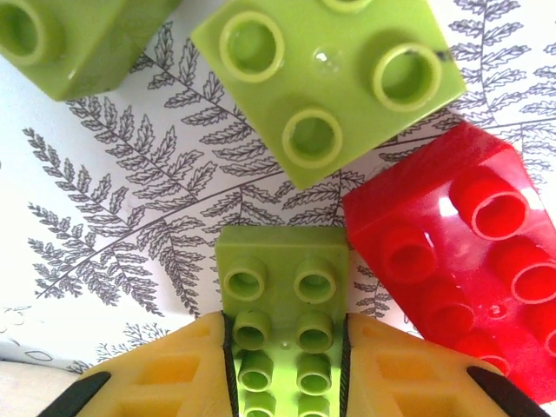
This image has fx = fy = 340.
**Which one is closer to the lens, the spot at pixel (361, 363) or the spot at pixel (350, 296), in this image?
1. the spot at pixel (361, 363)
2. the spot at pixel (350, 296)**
1

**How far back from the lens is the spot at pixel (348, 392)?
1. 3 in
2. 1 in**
1

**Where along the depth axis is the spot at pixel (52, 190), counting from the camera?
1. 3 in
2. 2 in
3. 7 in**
1

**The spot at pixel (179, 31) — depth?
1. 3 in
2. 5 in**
1

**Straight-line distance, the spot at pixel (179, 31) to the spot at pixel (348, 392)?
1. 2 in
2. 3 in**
2

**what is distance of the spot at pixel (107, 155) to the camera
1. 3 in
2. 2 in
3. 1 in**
1

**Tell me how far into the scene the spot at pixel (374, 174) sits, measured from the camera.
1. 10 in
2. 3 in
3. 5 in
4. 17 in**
2

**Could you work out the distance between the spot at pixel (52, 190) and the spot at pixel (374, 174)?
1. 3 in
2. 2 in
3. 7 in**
1

